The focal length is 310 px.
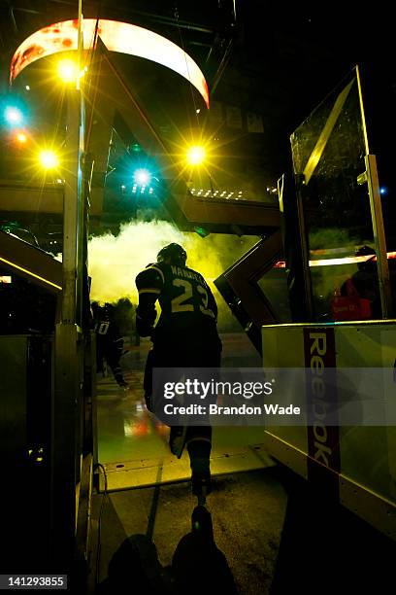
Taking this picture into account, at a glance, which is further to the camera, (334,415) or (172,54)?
(172,54)

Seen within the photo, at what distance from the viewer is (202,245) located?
52.9ft

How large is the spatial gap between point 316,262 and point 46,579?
4085 millimetres

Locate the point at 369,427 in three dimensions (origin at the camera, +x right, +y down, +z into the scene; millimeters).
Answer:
(1101, 833, 1992)

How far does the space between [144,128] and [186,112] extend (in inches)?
176

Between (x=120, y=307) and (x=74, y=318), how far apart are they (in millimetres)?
17672

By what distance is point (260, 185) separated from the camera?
1722 centimetres

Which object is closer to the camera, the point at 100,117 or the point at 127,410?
the point at 100,117

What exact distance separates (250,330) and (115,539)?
3213 mm

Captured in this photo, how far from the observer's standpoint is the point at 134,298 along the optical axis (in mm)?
14711

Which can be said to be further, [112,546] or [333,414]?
[333,414]

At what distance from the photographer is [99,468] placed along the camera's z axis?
286 centimetres

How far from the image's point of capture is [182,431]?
2496 millimetres

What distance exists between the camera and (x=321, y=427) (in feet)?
7.93

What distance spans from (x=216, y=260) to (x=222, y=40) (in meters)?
12.6

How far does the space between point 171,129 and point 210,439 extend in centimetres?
1055

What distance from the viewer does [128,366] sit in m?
10.2

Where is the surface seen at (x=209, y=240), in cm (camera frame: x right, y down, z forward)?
(62, -315, 1719)

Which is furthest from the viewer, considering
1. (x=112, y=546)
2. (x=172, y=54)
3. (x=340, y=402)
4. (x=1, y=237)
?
(x=172, y=54)

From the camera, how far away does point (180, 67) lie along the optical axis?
5094 mm

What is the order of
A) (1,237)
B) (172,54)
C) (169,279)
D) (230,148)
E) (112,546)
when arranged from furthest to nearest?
(230,148) → (172,54) → (1,237) → (169,279) → (112,546)

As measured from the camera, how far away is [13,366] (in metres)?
1.37

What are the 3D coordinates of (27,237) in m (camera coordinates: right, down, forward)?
(-5.14, -1.80, 9.36)
